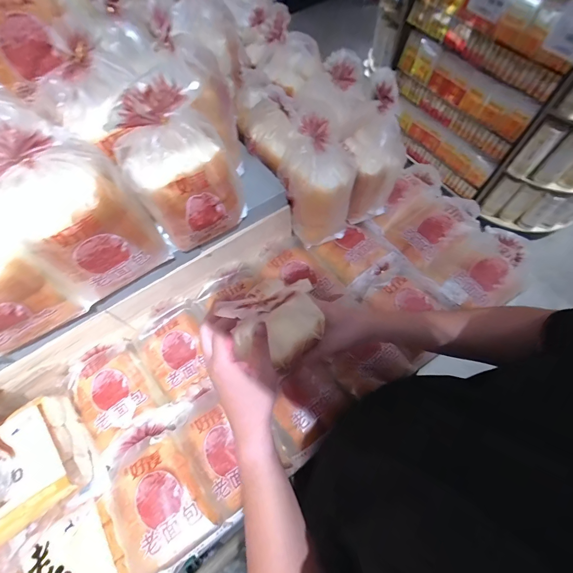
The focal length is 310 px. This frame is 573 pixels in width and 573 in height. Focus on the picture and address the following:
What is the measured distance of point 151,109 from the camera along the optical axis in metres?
0.35

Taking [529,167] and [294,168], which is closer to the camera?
[294,168]

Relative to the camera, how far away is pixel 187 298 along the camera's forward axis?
64.9 centimetres

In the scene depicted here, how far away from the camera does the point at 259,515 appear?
32.0 cm

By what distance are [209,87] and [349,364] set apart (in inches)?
20.14

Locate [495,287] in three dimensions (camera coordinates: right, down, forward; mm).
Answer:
(412, 3, 608)

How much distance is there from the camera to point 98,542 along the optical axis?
483 millimetres

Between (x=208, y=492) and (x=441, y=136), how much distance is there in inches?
71.59

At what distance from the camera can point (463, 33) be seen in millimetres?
1339

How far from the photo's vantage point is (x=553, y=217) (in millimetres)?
1502

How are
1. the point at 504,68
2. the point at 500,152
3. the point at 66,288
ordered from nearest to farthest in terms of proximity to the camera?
1. the point at 66,288
2. the point at 504,68
3. the point at 500,152

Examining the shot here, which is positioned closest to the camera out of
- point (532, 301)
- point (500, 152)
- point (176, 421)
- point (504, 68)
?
point (176, 421)

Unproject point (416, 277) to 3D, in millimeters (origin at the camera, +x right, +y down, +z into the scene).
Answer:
(268, -18, 636)

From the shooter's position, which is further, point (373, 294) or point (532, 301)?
point (532, 301)

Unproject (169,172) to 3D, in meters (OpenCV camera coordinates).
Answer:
(-0.154, -0.150, 0.406)

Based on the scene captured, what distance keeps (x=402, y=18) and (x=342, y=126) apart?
1484 millimetres

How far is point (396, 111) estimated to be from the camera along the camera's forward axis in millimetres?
1752

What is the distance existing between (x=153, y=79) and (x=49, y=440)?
1.786ft

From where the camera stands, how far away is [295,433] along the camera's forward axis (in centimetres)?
52.9

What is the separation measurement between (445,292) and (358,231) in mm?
223

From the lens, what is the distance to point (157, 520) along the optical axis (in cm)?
46.6

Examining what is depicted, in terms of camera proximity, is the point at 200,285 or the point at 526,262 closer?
the point at 200,285

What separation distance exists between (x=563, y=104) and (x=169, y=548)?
1.69 metres
